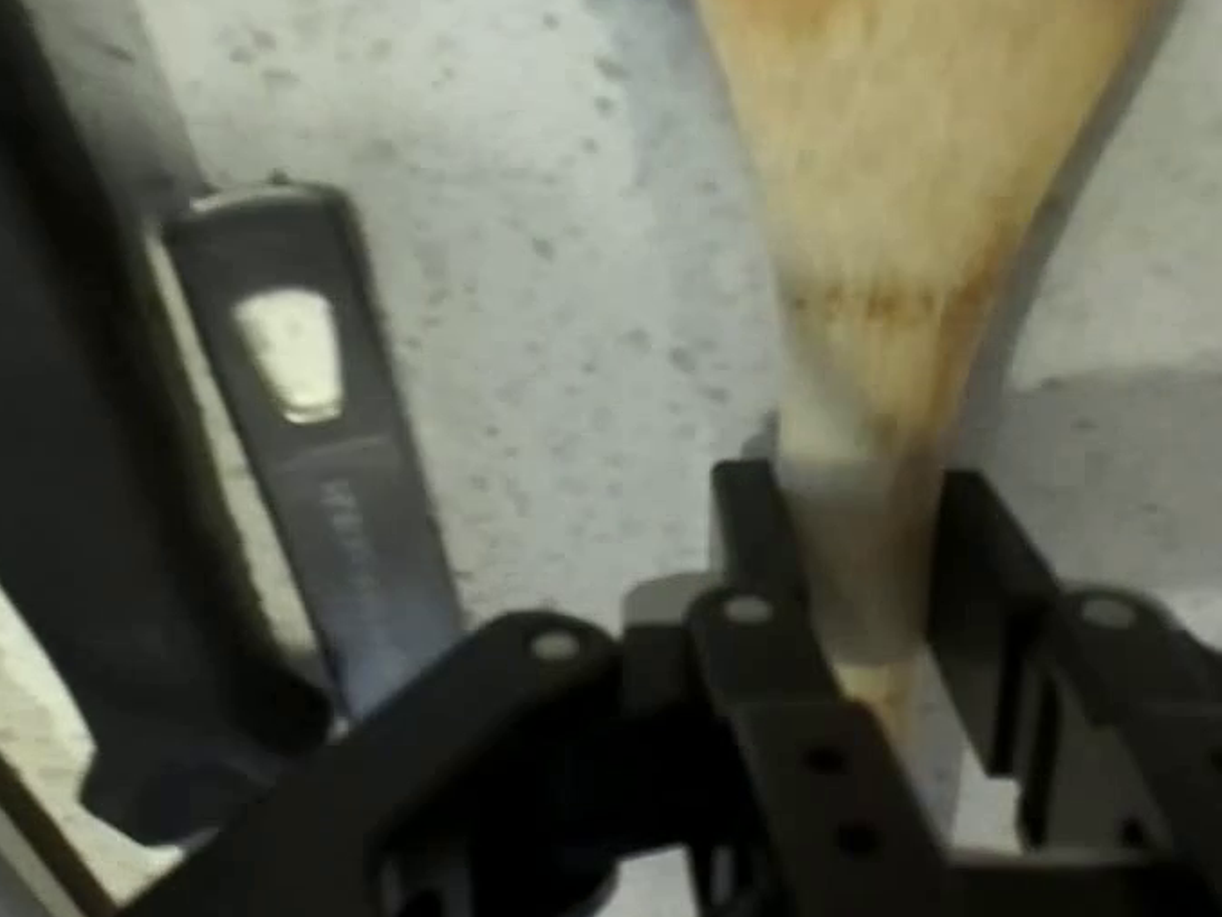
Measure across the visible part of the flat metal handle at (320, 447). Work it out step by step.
Actual span ≈ 2.1 cm
Opposite edges: (253, 472), (407, 415)
Span in the image = √((407 − 253)² + (472 − 415)²) = 164 px
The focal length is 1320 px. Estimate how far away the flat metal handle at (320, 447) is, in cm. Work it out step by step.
Distance = focal length × actual span ÷ span in the image = 1320 × 2.1 ÷ 164 = 16.9 cm
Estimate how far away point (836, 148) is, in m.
0.133
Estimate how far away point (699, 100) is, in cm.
14.8
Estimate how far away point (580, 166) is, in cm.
15.2
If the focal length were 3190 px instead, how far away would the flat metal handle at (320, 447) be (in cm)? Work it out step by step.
Distance = focal length × actual span ÷ span in the image = 3190 × 2.1 ÷ 164 = 40.8 cm
